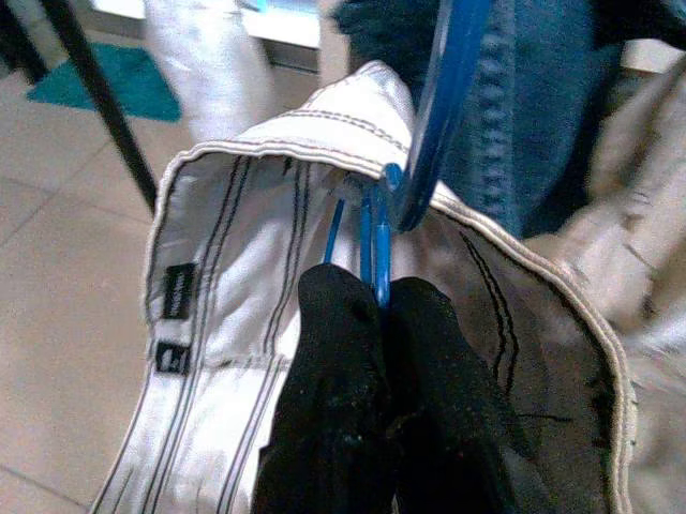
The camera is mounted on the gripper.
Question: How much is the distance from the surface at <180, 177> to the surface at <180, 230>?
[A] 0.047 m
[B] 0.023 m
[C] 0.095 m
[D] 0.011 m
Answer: [B]

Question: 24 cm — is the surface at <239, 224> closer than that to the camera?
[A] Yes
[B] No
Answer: [A]

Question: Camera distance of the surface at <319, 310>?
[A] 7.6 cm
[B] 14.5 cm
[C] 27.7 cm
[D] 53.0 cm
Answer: [A]

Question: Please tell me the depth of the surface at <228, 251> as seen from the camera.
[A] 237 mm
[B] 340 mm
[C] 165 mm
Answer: [C]

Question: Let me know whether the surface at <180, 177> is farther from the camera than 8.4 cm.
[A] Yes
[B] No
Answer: [A]

